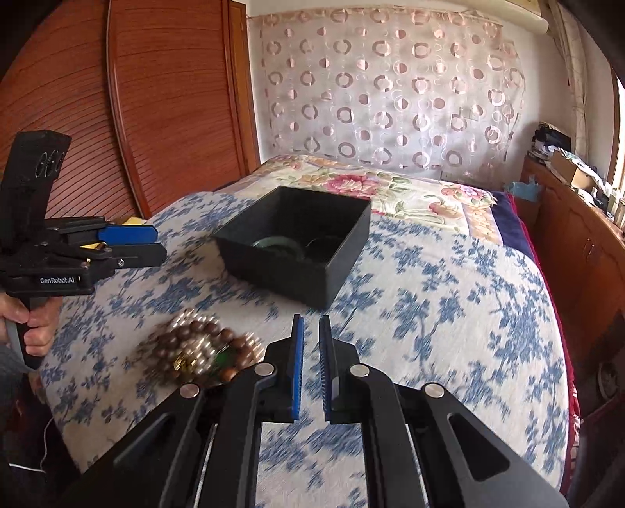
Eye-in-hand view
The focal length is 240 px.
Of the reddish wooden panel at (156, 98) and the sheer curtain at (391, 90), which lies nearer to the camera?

The reddish wooden panel.

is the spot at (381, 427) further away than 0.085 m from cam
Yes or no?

No.

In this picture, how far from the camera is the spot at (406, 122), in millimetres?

1592 mm.

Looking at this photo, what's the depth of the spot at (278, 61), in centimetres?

157.8 cm.

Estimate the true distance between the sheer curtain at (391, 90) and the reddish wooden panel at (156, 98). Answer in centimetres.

165.8 cm.

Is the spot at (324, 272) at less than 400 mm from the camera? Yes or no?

Yes.

